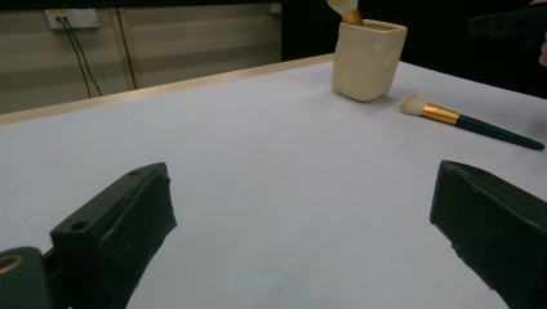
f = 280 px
> Suppose someone pokes the cup so it slides right in the picture; does it go toward the centre or away from the centre of the frame?
A) away from the centre B) toward the centre
A)
> For the cup to be kept by the crop, which half of the frame should be trimmed off, right or left?
A) right B) left
B)
